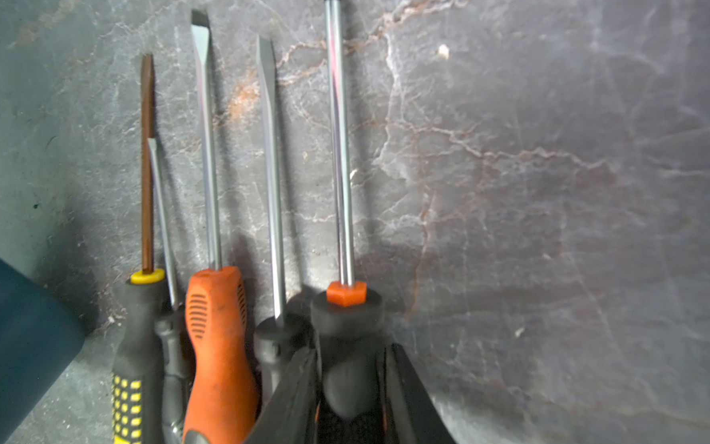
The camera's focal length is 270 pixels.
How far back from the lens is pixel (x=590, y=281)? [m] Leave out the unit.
0.08

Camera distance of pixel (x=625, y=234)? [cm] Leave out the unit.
8

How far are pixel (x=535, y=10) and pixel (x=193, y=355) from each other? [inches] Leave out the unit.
7

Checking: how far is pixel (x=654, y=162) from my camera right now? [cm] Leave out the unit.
7

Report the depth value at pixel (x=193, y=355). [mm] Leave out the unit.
126

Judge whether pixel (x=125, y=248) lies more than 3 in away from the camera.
yep

